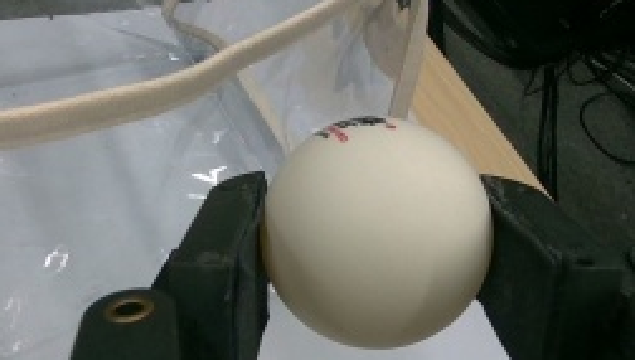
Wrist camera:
Q: distance between point (212, 51) and point (469, 247) in centimeters? Reply in plain English.
Answer: Just about 37.6 centimeters.
Locate the ball and estimate the distance from the camera (centimeters).
Answer: (374, 232), 8.1 centimeters
